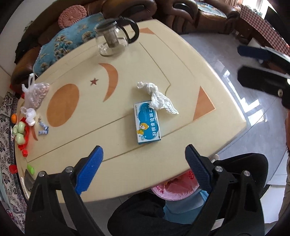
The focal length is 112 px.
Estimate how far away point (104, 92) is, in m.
0.371
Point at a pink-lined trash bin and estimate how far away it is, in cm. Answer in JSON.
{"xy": [174, 189], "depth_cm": 50.6}
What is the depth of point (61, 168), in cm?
29.4
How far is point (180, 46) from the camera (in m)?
0.422
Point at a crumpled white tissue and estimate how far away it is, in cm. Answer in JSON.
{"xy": [157, 98], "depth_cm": 31.6}
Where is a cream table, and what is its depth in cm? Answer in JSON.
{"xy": [76, 145], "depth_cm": 31.8}
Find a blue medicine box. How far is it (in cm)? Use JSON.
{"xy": [147, 123], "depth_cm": 30.0}
